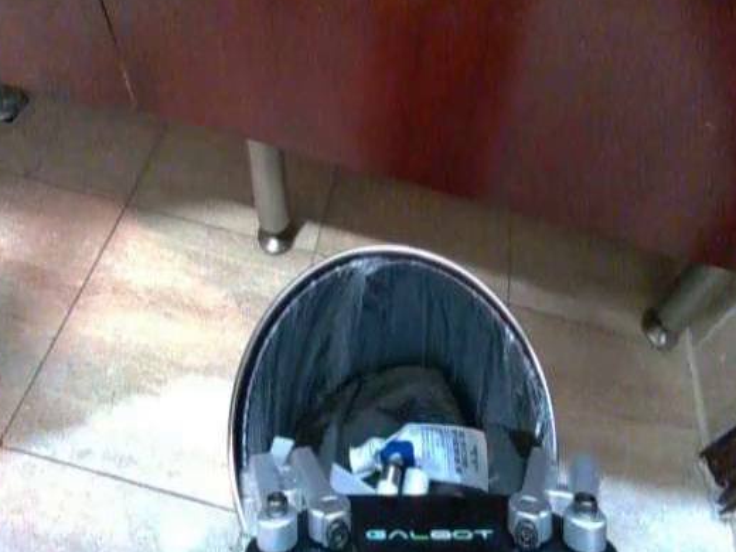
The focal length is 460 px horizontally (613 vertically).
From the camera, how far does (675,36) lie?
36.3cm

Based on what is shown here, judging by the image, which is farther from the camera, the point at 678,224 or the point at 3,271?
the point at 3,271

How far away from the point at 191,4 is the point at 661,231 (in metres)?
0.513

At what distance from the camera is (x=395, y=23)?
0.409 meters

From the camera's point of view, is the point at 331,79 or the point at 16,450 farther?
the point at 16,450

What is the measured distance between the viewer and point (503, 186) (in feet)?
1.617

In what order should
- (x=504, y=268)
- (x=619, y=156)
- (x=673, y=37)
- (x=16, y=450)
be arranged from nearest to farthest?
(x=673, y=37) < (x=619, y=156) < (x=16, y=450) < (x=504, y=268)

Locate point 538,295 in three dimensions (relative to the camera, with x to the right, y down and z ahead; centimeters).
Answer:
(26.7, 2.3, 70.7)

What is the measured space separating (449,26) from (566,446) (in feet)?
1.432

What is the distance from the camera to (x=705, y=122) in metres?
0.402

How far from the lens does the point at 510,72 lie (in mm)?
413

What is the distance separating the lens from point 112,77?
51.6 centimetres

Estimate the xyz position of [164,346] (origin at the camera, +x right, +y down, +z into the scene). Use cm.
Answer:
(-27.2, 7.1, 62.8)

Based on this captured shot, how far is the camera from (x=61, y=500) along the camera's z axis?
535 millimetres

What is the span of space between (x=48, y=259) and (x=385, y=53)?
0.546 metres

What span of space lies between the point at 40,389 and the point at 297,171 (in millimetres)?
419

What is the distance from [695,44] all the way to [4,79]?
28.22 inches

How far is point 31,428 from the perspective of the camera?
56.9 cm

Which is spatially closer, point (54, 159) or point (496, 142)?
point (496, 142)

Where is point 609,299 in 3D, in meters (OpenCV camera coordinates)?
(0.385, 0.028, 0.713)

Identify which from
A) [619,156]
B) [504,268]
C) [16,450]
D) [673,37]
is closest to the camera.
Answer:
[673,37]

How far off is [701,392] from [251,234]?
2.271 feet

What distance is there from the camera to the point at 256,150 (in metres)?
0.594
